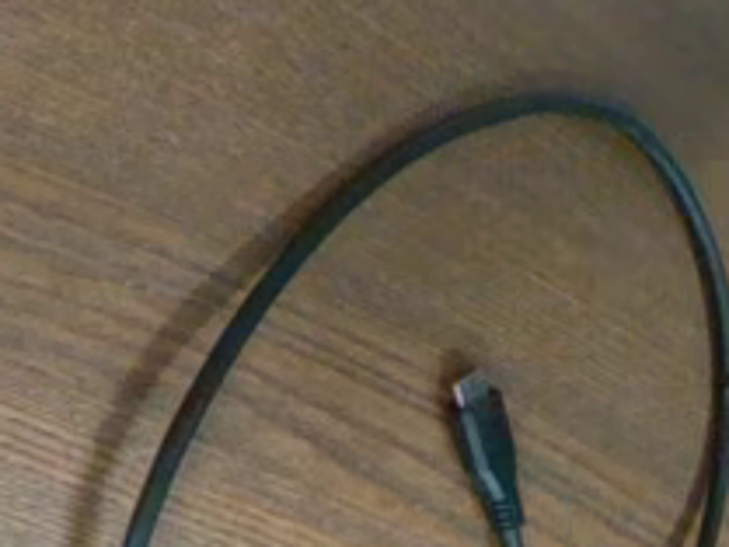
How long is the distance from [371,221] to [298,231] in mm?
23

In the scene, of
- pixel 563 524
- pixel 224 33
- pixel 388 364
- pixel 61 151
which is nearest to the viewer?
pixel 61 151

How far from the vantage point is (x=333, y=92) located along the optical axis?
0.903ft

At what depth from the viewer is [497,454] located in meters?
0.301

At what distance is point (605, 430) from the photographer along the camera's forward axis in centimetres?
33.5

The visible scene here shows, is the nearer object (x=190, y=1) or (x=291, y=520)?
(x=190, y=1)

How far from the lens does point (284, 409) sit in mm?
273

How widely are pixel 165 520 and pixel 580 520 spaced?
5.21 inches

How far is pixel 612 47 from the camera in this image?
327 mm

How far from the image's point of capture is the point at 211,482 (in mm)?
263

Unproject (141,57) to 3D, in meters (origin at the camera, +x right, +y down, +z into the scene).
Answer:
(-0.049, -0.047, 0.247)

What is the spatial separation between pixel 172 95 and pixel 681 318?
0.176 metres

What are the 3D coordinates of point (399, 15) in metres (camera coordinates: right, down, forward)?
(0.008, -0.063, 0.285)

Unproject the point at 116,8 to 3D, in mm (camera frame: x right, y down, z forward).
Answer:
(-54, -57, 243)

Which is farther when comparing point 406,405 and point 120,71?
point 406,405

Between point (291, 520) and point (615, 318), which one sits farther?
point (615, 318)

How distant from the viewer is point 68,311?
24.0cm

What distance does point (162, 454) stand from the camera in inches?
9.74

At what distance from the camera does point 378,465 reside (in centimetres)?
29.0

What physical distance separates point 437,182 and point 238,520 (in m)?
0.099

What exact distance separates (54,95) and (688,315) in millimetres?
205

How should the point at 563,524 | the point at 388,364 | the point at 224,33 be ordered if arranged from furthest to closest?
1. the point at 563,524
2. the point at 388,364
3. the point at 224,33

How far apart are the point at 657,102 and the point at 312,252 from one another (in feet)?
0.409
